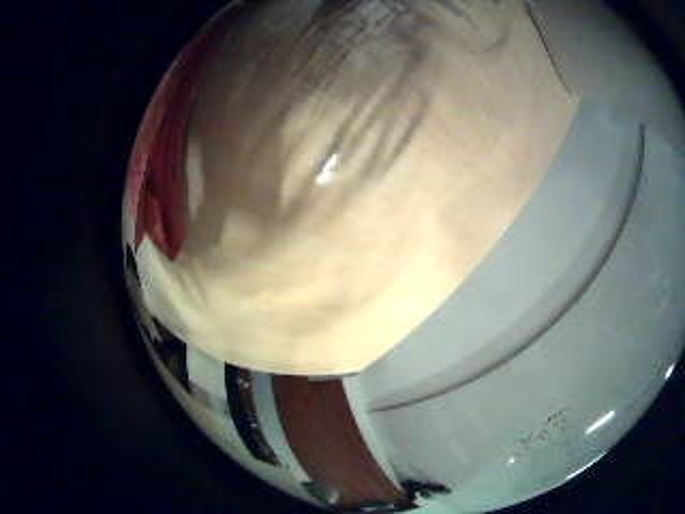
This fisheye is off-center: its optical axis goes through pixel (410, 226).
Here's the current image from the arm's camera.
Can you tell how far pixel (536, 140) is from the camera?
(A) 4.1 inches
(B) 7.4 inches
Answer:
A
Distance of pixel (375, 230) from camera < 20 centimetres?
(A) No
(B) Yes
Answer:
B
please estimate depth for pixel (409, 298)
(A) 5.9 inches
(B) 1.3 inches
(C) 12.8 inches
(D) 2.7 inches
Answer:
A
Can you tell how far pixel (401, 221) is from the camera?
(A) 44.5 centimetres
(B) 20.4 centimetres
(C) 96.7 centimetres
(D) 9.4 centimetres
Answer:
D
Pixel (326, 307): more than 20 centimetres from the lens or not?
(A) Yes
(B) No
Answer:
B
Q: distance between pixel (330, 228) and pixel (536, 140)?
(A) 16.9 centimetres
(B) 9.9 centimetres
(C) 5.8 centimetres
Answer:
A
